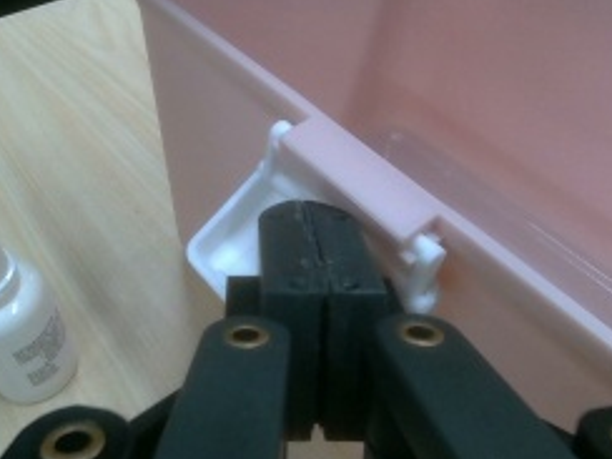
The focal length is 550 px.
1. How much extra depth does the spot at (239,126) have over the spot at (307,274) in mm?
47
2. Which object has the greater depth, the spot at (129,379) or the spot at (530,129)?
spot at (530,129)
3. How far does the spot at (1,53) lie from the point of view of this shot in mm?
325
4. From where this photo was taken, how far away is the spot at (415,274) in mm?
94
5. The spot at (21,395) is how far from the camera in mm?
185
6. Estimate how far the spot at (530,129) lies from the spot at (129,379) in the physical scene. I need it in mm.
199
